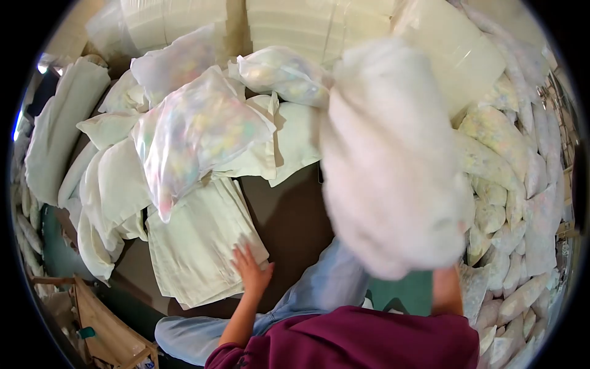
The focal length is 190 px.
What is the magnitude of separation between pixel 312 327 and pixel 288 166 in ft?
1.552

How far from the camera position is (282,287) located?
0.569 metres

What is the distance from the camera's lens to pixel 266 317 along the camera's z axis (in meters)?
0.487

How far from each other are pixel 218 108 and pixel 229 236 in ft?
1.297

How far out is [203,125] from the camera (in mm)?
391

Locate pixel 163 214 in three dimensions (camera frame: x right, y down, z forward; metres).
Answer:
(-0.343, 0.066, 0.384)

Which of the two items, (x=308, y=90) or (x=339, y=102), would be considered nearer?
(x=339, y=102)

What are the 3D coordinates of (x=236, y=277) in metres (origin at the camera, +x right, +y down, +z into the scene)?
(-0.204, 0.294, 0.548)

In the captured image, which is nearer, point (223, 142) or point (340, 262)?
point (223, 142)

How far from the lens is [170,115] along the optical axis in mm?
387

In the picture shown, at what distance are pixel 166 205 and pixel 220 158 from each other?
0.188 metres

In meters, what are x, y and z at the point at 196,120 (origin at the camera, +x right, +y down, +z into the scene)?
(-0.249, -0.164, 0.388)

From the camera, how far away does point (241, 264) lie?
0.496 meters

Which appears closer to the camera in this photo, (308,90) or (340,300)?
(340,300)

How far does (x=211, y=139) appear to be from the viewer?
1.313 ft

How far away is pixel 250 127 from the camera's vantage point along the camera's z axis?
45.2cm

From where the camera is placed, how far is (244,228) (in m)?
0.584

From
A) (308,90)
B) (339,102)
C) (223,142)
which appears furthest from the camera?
(308,90)

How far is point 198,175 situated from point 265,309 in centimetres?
47.5

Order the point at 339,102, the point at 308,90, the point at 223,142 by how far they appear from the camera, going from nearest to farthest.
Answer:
the point at 223,142
the point at 339,102
the point at 308,90

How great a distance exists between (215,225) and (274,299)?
318 mm

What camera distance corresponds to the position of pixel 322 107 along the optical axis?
584 millimetres

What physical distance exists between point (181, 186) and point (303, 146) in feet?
1.313
